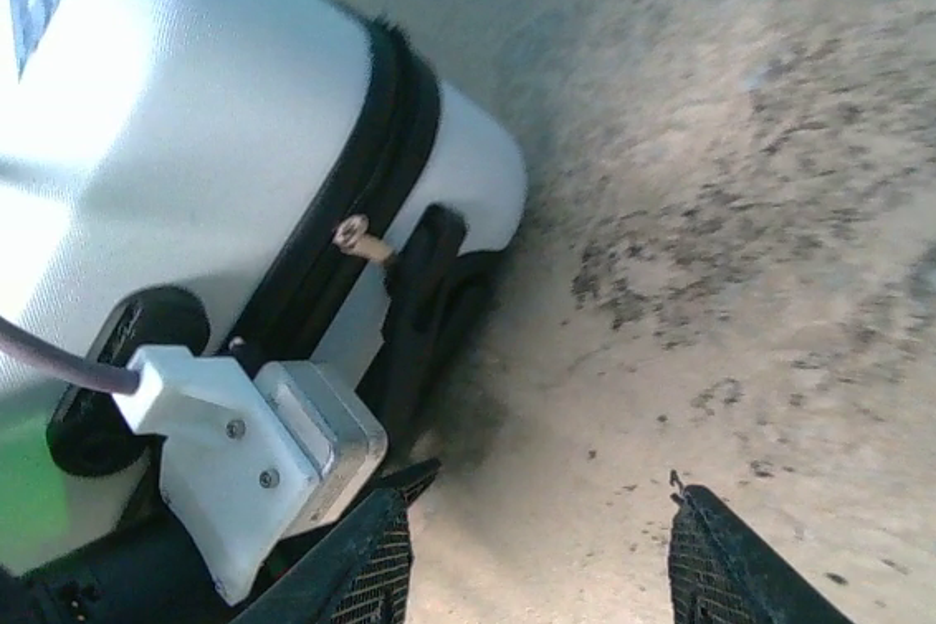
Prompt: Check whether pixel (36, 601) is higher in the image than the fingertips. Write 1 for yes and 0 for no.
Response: 0

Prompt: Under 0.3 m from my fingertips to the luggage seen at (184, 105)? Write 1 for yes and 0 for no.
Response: 1

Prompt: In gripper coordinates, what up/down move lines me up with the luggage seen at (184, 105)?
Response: 0.033 m up

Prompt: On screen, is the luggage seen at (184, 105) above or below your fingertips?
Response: above

